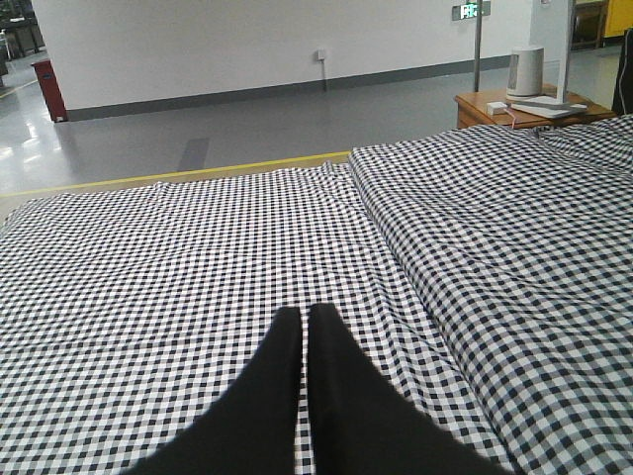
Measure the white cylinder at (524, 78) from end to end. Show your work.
True size ≈ 18.2 cm
Endpoints: (524, 97), (526, 46)
Size in the image = √((526 - 524)² + (97 - 46)²) = 51 px
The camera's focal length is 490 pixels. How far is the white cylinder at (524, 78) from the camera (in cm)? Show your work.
Depth = focal length · true size / size in the image = 490 · 18.2 / 51 = 174.9 cm
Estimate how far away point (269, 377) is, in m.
0.084
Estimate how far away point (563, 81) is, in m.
1.724
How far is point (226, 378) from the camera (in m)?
0.728
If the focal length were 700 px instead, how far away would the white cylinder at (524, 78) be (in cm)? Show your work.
Depth = focal length · true size / size in the image = 700 · 18.2 / 51 = 249.8 cm
